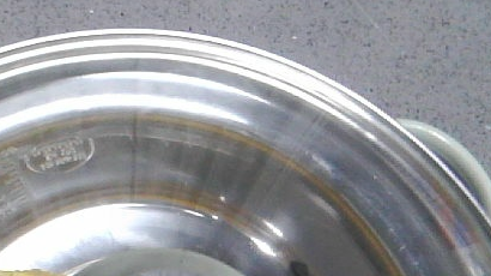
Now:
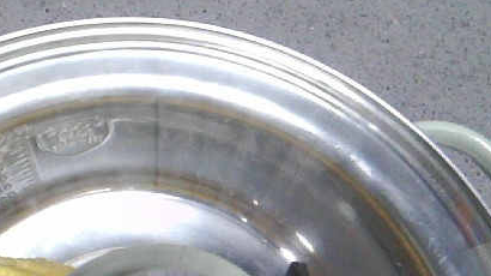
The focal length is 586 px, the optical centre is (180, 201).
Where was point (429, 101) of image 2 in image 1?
[412, 100]
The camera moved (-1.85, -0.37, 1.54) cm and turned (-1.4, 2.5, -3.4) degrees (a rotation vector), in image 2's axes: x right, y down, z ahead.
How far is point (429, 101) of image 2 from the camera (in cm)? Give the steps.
Match in image 1: (412, 100)
Lens distortion: small
Without the rotation = (412, 100) rotated by (1.4, -2.5, 3.4) degrees = (390, 100)
Disparity in x = 390 - 429 = -39 px
Pixels from centre = 390 - 180 = 210 px
Depth = (focal length * move right - pixels from centre * move ahead) / disparity = (586 * (-1.85) - 210 * 1.54) / (-39) = (-1084.1 - 323.4) / (-39) = -1407.5 / (-39) = 36.1 cm
